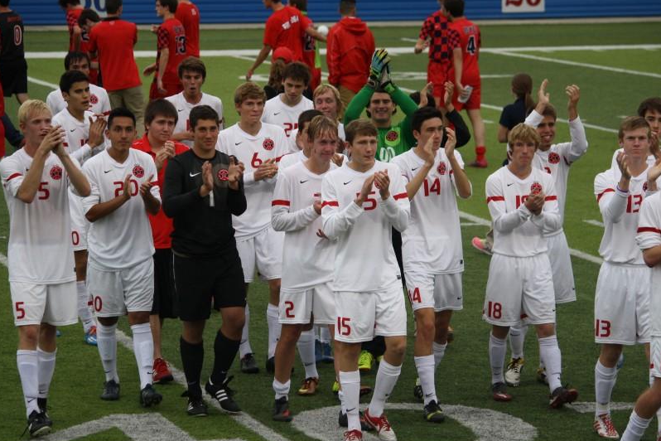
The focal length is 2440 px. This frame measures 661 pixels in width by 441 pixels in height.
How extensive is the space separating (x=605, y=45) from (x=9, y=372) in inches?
1986

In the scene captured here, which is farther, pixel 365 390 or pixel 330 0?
pixel 330 0

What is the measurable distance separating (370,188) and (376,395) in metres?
1.71

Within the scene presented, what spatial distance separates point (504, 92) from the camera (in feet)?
163

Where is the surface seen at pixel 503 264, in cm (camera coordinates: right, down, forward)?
(122, 31, 1726)

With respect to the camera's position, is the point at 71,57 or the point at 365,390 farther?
the point at 71,57

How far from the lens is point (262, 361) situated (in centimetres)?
1957

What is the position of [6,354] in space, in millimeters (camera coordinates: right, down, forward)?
(-2610, 1077, 19611)

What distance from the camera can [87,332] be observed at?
2055 cm

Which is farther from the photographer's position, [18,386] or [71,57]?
[71,57]

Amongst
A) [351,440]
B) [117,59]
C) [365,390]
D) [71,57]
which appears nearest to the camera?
[351,440]

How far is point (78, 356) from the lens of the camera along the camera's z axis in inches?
777

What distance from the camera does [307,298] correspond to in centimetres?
1653

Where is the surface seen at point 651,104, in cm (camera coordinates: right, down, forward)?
(229, -83, 1737)

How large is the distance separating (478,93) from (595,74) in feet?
62.3

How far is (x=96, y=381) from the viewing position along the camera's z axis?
721 inches

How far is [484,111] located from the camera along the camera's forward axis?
45.1 m

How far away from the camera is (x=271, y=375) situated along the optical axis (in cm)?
1875

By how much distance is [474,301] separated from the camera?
23.1 meters

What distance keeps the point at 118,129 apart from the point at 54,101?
25.2 feet

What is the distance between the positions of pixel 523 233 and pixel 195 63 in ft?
18.7

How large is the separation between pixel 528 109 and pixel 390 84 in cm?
570

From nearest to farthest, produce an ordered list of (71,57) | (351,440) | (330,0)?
(351,440)
(71,57)
(330,0)
